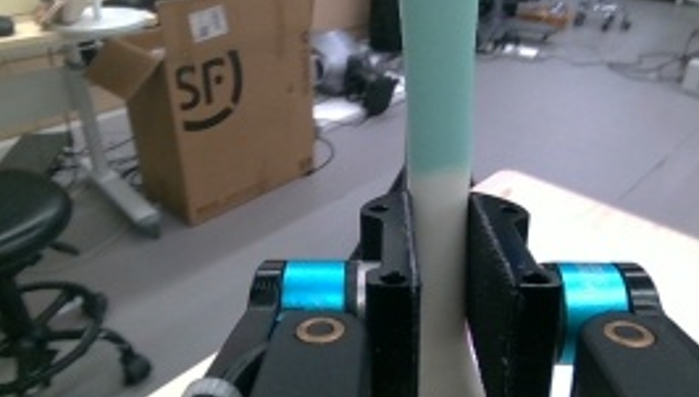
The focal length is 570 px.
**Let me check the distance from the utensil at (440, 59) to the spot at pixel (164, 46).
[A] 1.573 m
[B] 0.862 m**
A

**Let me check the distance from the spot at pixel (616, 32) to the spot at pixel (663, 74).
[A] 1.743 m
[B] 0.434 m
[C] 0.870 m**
C

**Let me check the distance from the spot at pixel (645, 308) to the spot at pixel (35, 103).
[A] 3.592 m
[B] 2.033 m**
B

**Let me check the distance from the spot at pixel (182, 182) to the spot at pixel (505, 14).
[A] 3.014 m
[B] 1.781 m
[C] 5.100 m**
A

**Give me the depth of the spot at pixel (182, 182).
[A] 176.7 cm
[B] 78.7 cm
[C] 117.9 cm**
A

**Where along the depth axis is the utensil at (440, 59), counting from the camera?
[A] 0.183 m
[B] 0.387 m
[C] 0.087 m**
C

